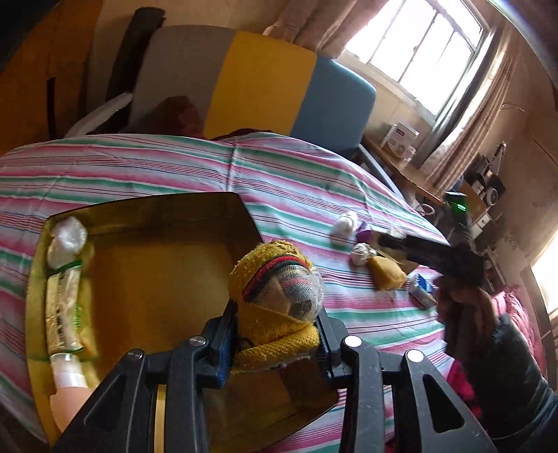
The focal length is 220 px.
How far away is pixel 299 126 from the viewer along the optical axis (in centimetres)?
86.8

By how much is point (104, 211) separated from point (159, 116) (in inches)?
29.12

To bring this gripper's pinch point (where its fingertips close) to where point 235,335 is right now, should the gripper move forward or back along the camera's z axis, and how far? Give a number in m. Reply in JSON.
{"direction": "back", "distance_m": 0.045}

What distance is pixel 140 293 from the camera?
0.204m

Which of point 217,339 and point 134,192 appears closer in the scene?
point 217,339

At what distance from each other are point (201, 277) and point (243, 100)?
82.1 cm

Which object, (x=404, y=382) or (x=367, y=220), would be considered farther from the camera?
(x=367, y=220)

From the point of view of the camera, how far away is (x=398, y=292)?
365 millimetres

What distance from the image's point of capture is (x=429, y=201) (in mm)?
1064

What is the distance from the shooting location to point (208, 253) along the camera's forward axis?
0.270m

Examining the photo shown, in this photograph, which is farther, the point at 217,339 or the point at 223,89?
the point at 223,89

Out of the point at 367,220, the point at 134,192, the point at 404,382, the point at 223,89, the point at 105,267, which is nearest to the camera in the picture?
the point at 404,382

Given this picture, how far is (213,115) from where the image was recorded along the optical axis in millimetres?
774

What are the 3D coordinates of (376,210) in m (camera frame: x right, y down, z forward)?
(0.283, -0.089, 0.540)

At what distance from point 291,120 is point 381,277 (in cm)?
80.0

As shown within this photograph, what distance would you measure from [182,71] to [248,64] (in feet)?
0.924

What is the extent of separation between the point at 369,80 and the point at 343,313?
1.383 meters

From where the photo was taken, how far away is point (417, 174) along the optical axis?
121.8 cm

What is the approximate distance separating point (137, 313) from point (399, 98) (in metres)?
1.712

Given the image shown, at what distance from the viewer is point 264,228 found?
33.3cm

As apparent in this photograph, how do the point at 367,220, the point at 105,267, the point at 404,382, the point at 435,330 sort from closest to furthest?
the point at 404,382, the point at 105,267, the point at 435,330, the point at 367,220

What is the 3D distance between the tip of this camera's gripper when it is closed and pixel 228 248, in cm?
16.9

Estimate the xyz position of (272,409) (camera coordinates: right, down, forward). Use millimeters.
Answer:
(-1, 174, 174)

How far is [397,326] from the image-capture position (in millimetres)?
305

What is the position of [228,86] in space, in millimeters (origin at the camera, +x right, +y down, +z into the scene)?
(-191, -650, 703)

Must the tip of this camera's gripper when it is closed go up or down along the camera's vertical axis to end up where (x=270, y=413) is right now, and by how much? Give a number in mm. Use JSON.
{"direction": "down", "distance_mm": 141}

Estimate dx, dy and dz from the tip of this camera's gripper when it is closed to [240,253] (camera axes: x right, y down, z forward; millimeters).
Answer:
(-45, -21, 151)
